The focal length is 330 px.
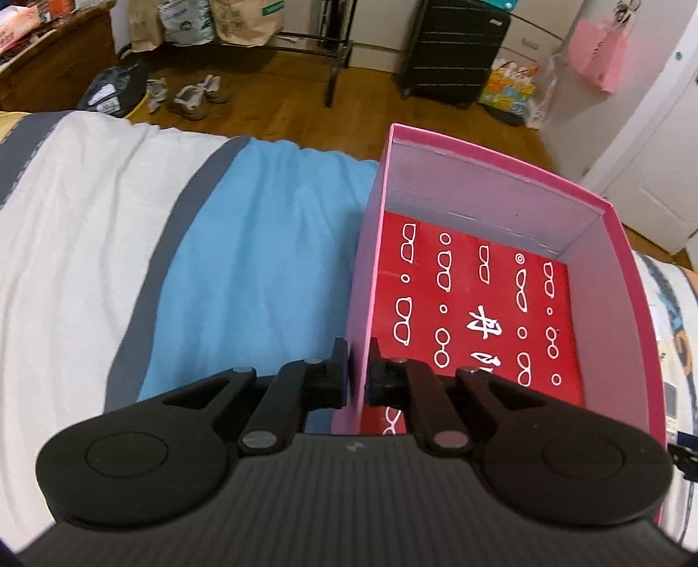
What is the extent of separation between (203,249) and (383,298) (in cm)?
15.4

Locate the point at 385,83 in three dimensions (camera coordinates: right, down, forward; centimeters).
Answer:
(14.9, -84.7, 130.4)

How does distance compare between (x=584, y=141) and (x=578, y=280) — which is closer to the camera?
(x=578, y=280)

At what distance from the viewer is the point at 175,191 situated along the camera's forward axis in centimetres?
28.0

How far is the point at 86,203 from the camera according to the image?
0.249 meters

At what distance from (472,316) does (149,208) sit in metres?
0.299

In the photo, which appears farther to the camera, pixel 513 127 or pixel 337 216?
pixel 513 127

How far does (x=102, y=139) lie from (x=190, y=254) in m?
0.246

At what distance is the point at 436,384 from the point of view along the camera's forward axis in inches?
3.31

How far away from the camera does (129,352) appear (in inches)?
7.81

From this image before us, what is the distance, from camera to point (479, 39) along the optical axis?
0.992 metres

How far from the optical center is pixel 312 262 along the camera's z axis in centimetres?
26.5

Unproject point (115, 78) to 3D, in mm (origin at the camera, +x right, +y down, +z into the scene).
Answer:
(-596, -484, 546)

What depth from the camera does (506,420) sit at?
63mm

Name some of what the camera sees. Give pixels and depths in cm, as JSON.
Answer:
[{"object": "pink box", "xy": [611, 227], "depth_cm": 20.2}]

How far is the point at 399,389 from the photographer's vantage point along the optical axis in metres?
0.095

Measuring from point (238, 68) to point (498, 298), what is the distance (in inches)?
57.26

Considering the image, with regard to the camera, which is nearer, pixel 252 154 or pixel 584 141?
pixel 252 154
